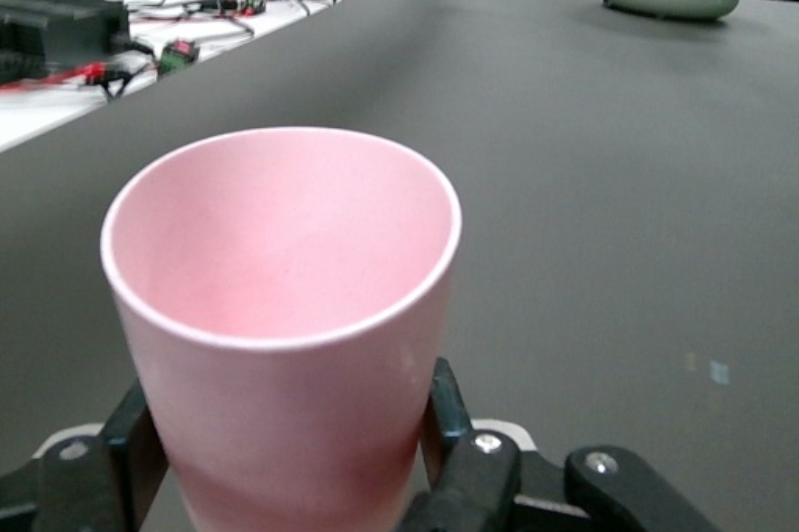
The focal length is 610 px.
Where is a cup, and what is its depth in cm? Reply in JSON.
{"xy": [286, 304], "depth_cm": 16.4}
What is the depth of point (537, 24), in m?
0.95
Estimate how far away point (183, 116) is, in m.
0.48
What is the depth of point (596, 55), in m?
0.78
